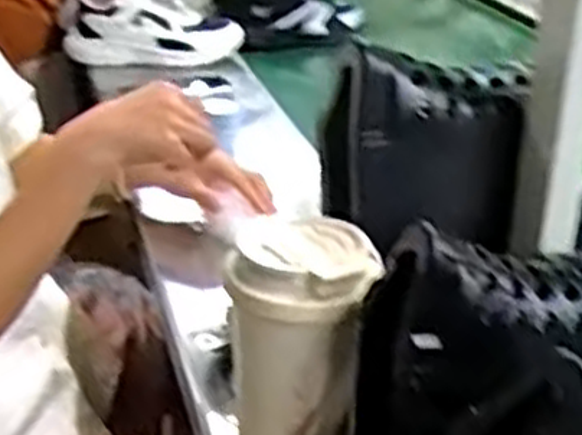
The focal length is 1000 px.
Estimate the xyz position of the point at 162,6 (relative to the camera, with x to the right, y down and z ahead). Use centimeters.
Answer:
(-20.5, -33.4, 159.9)

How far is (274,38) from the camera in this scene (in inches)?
67.62

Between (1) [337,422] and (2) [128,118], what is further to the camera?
(2) [128,118]

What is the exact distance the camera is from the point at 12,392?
3.033ft

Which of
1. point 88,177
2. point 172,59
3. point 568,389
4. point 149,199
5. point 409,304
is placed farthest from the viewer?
point 172,59

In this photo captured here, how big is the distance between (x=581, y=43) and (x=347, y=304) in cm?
18.2

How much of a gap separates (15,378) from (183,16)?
0.88 m

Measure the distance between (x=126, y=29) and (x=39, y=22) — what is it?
642 millimetres

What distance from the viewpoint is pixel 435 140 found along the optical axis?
0.58 metres

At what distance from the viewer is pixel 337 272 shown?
20.74 inches

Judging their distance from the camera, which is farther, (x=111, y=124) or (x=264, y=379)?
(x=111, y=124)

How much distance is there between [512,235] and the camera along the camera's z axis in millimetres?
601

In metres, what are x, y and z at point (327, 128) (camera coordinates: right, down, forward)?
(0.022, -0.053, 0.606)

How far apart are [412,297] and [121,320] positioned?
2.502 ft

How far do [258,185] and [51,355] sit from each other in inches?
10.59

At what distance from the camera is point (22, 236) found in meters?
0.74

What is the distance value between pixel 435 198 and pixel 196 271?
526 millimetres

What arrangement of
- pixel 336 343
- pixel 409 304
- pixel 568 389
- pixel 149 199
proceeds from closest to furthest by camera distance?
pixel 568 389
pixel 409 304
pixel 336 343
pixel 149 199

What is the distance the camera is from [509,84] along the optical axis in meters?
0.59

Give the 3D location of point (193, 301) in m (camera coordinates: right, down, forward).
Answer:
(-0.106, 0.092, 1.087)

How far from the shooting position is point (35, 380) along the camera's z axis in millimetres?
947

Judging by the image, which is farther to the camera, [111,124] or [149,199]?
[149,199]

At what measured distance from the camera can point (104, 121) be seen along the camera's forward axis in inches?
30.43
